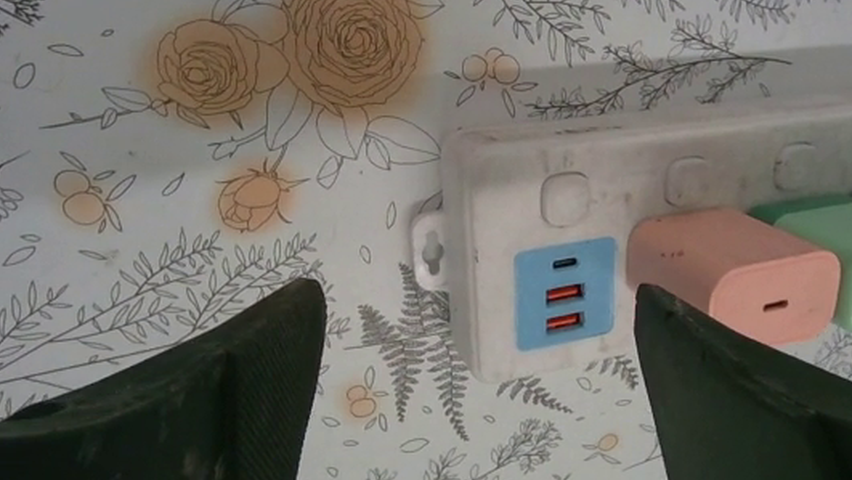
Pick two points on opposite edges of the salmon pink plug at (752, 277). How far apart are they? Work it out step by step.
Actual size: about 5.9 cm
Edges: (636, 227), (833, 312)
Apparent size = sqrt((833 - 636)^2 + (312 - 227)^2) = 215 px
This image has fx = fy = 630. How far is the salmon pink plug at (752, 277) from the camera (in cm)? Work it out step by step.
Distance = focal length * actual size / apparent size = 630 * 5.9 / 215 = 17.3 cm
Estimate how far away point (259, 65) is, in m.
0.18
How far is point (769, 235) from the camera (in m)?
0.18
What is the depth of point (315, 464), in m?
0.22
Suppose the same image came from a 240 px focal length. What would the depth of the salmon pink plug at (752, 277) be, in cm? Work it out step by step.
Distance = focal length * actual size / apparent size = 240 * 5.9 / 215 = 6.6 cm
